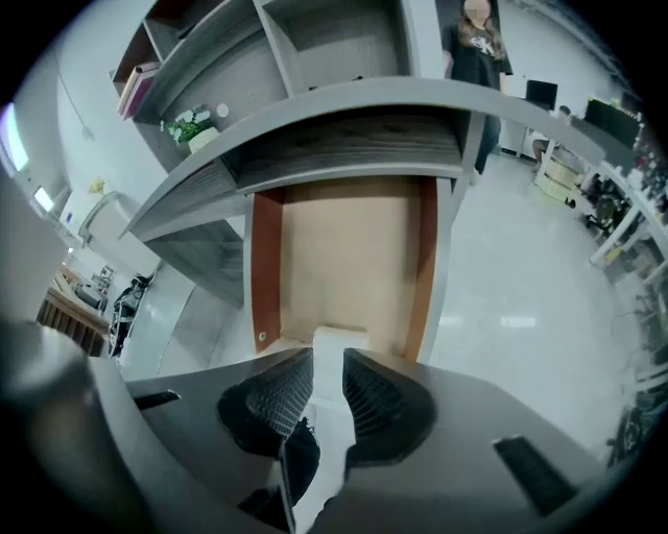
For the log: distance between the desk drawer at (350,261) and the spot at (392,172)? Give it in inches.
Approximately 3.9 inches.
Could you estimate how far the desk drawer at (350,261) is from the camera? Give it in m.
I'd say 0.174 metres.
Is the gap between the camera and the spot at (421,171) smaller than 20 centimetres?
yes
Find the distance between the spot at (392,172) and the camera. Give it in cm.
The camera is 9.7 centimetres from the spot at (392,172).
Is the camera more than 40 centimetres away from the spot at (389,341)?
no
